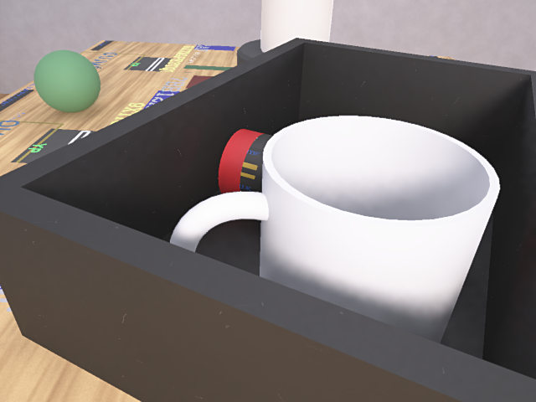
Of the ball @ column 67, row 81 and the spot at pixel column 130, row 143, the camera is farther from the ball @ column 67, row 81.
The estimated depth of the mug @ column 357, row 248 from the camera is 5.0 inches.
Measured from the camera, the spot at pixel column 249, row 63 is 11.8 inches away.
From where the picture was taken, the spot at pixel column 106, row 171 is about 7.5 inches away.
